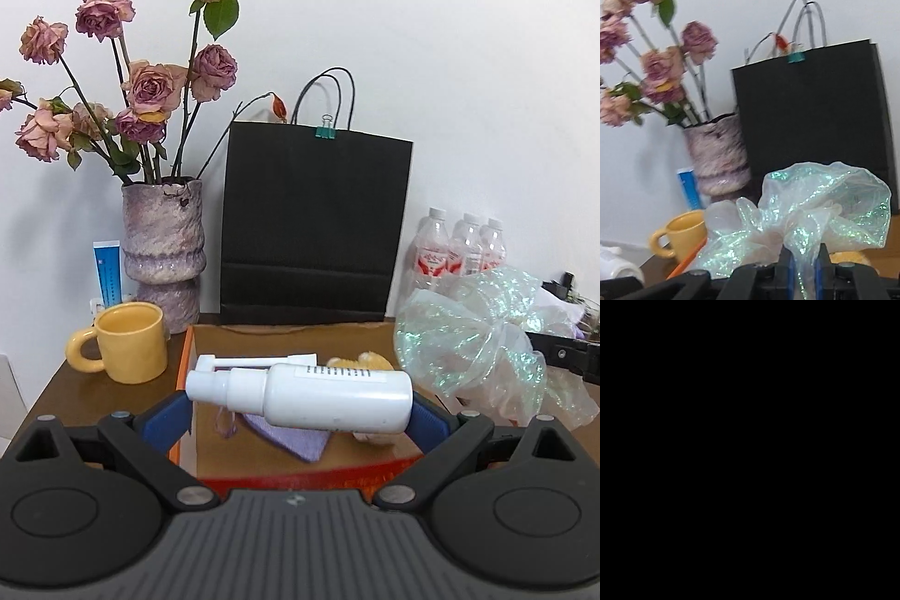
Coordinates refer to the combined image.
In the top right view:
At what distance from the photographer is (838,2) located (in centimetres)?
50.6

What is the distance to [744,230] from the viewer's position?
0.480ft

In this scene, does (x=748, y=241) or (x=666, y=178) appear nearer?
(x=748, y=241)

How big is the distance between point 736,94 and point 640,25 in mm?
452

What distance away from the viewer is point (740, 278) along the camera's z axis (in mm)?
83

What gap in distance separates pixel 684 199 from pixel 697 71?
36.5 cm

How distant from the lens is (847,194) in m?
0.146

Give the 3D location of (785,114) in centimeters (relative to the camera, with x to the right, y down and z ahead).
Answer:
(5.7, -5.9, 48.8)

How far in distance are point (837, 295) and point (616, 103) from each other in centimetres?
54.0

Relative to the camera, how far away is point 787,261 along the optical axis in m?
0.103

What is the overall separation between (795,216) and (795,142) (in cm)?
35.8

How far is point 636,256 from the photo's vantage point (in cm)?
108.2

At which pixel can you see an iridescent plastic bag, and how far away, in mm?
(803, 208), 141 mm

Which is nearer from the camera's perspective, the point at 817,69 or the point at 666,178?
the point at 817,69

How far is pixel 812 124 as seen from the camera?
46.6 cm

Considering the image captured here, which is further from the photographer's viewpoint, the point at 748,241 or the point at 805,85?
the point at 805,85

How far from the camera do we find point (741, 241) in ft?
0.468

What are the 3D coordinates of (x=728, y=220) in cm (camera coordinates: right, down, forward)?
(-1.2, 3.7, 15.6)
